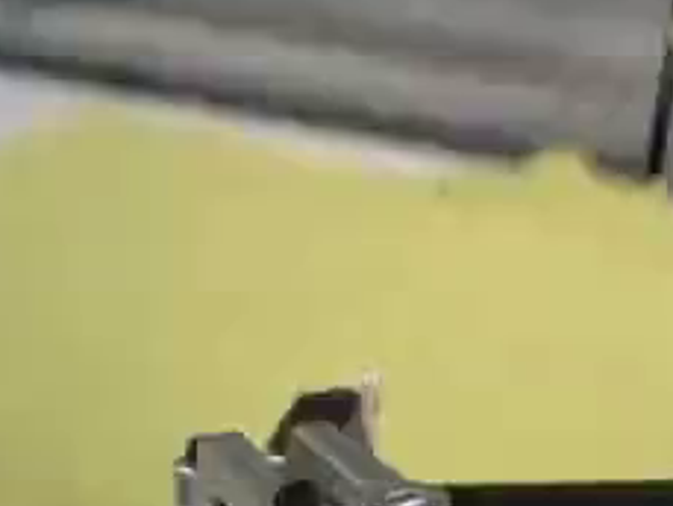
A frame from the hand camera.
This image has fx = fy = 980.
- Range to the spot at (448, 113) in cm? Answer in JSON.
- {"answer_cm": 116.6}
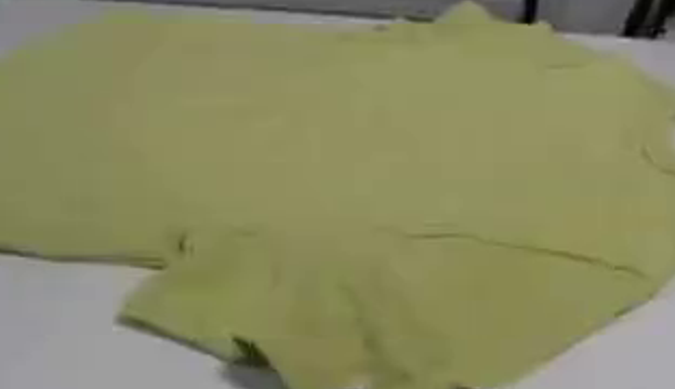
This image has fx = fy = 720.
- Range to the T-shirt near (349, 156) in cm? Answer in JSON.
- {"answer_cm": 41.2}
